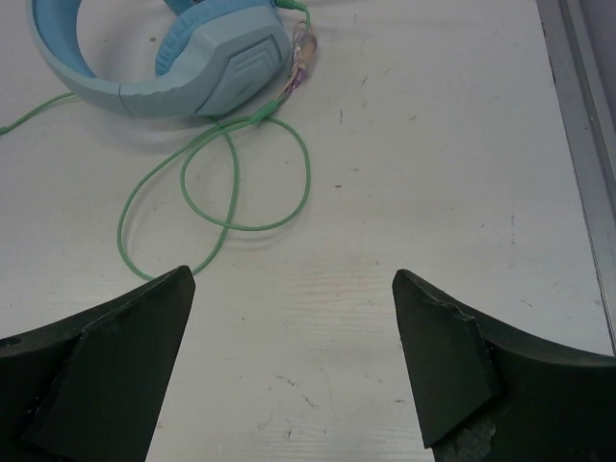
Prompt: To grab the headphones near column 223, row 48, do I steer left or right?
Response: Going by the photo, left.

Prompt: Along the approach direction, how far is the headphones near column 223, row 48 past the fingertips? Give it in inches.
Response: 8.2 inches ahead.

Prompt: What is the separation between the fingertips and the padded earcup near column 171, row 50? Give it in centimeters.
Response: approx 23.4 centimeters

